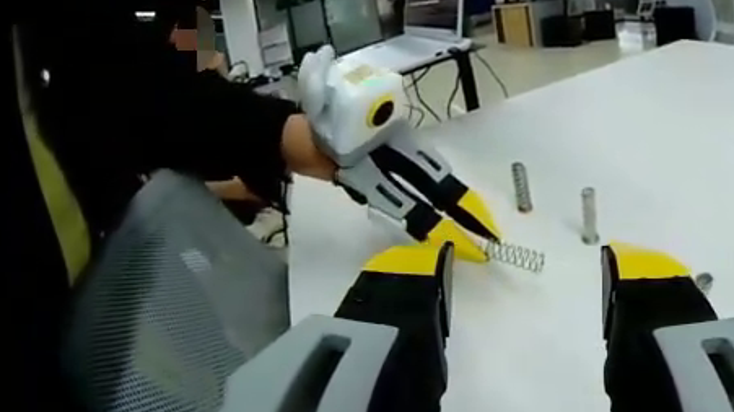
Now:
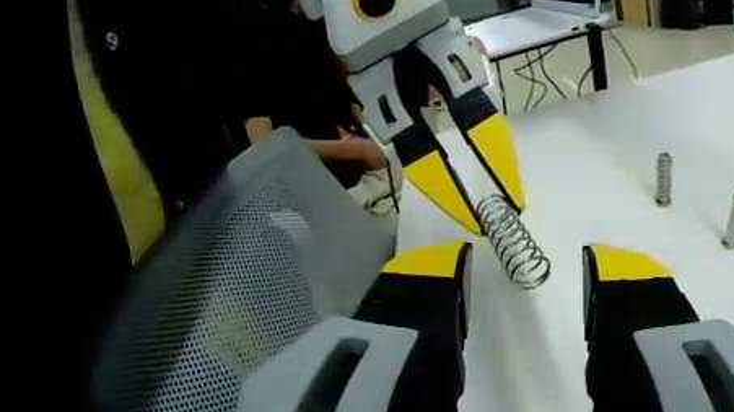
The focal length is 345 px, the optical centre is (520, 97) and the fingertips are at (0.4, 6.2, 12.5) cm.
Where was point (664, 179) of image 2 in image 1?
[521, 187]
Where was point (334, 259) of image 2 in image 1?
[237, 290]
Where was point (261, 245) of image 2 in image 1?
[172, 276]
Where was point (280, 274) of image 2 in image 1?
[192, 302]
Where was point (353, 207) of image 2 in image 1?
[253, 242]
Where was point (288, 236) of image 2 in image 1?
[192, 270]
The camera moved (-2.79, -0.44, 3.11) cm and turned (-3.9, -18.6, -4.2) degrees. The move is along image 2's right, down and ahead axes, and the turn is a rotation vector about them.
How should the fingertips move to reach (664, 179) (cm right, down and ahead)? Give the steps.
Match in image 1: (521, 187)
Lens distortion: too large to triangulate
Depth ≈ 30.7 cm
Right of the camera ≈ 14.0 cm
Down from the camera ≈ 8.0 cm
Offset = (right, down, depth) − fingertips = (14.0, 8.0, 30.7) − (0.4, 6.2, 12.5) = (13.6, 1.8, 18.2) cm
Between the fingers? no
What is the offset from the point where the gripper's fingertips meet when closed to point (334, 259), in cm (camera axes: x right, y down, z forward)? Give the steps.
Match in image 1: (237, 290)
Lens distortion: too large to triangulate
Depth ≈ 24.7 cm
Right of the camera ≈ -16.3 cm
Down from the camera ≈ 14.3 cm
Offset = (right, down, depth) − fingertips = (-16.3, 14.3, 24.7) − (0.4, 6.2, 12.5) = (-16.7, 8.1, 12.2) cm
Between the fingers? no
